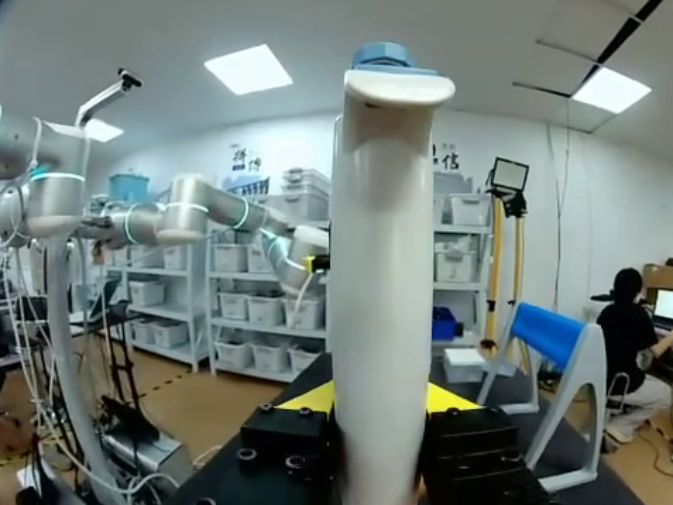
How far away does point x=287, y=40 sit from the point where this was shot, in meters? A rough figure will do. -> 1.74
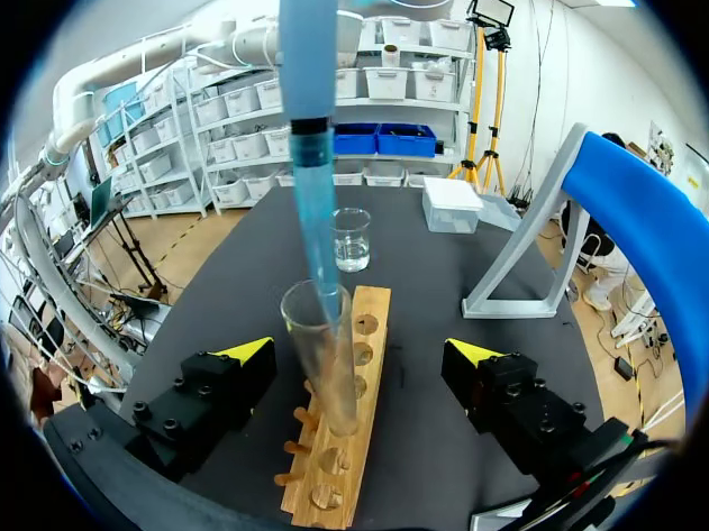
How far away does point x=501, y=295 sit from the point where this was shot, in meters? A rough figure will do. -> 0.32
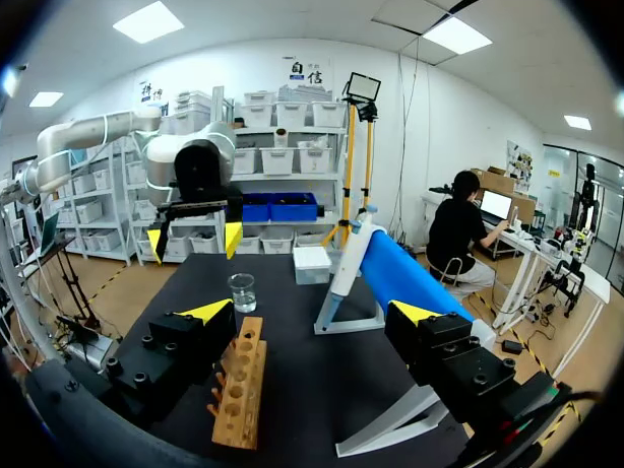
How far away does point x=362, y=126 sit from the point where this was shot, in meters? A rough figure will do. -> 2.14
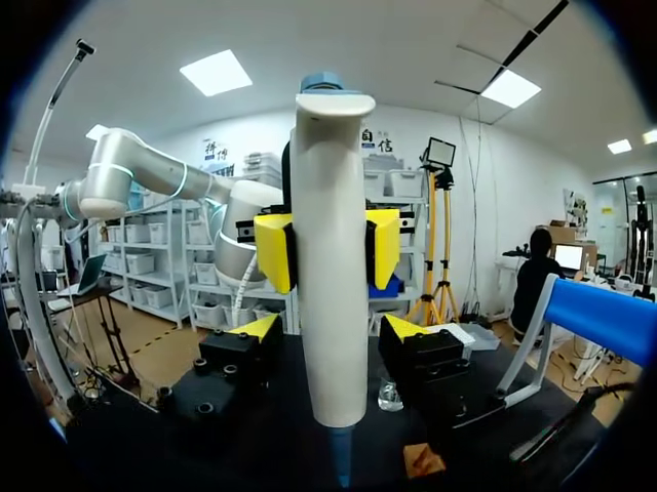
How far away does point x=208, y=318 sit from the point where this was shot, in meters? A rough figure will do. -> 1.83
